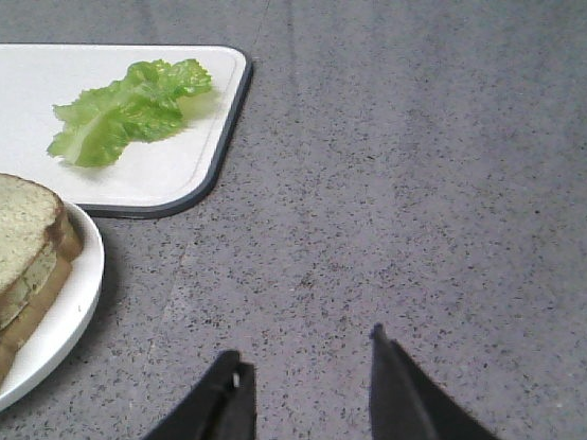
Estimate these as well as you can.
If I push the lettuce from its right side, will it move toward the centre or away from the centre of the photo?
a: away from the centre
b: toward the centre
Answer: a
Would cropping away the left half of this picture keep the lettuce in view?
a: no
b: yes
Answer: a
